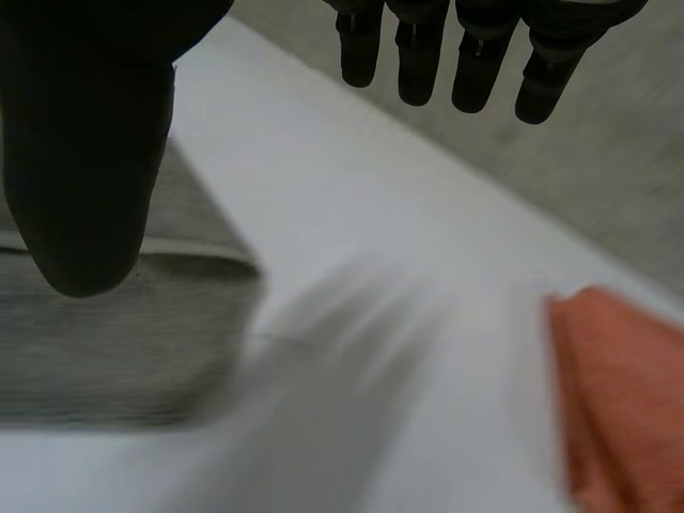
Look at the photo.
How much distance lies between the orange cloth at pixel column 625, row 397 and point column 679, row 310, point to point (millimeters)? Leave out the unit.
391
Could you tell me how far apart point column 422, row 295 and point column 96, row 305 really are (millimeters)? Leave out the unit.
229
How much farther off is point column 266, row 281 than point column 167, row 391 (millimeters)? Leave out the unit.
83
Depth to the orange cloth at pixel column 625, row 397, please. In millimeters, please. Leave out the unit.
257
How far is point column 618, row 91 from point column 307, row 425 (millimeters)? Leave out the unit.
570
